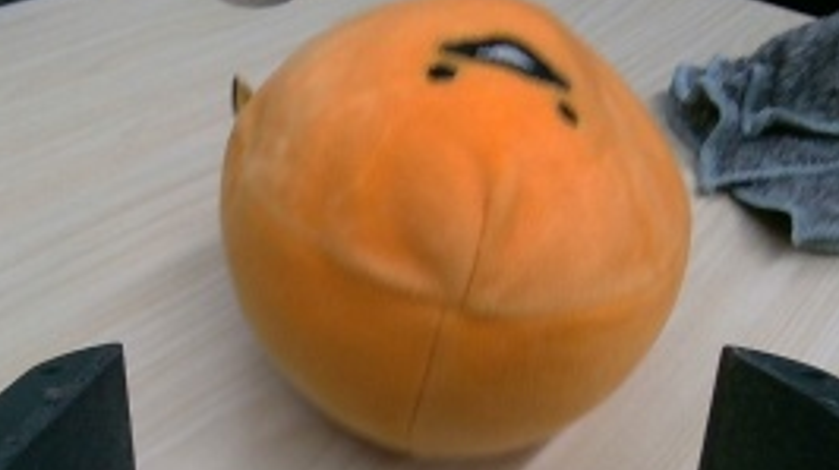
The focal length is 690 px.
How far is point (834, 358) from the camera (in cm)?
23.0
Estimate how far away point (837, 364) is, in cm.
22.9
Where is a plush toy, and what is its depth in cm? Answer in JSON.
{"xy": [462, 222], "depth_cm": 12.5}
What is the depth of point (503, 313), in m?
0.13
